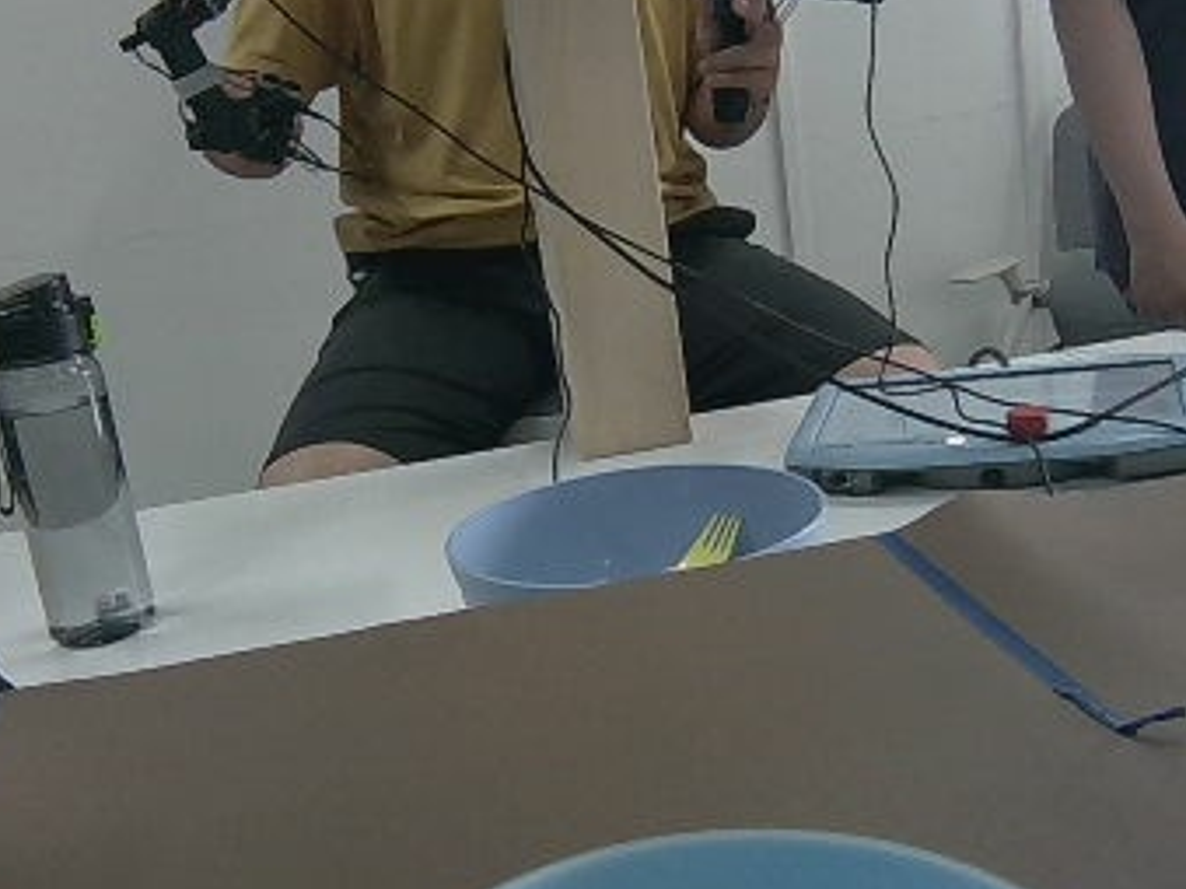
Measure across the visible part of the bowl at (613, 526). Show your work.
Physical size: about 19.6 cm
Edges: (448, 558), (815, 486)
Size in the image = sqrt((815 - 448)^2 + (558 - 486)^2) = 374 px
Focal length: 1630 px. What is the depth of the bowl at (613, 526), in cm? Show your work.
Depth = focal length * physical size / size in the image = 1630 * 19.6 / 374 = 85.4 cm
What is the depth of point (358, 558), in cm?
115.4
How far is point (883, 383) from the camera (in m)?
1.31
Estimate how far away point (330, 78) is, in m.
1.76
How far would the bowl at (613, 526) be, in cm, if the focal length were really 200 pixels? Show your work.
Depth = focal length * physical size / size in the image = 200 * 19.6 / 374 = 10.5 cm
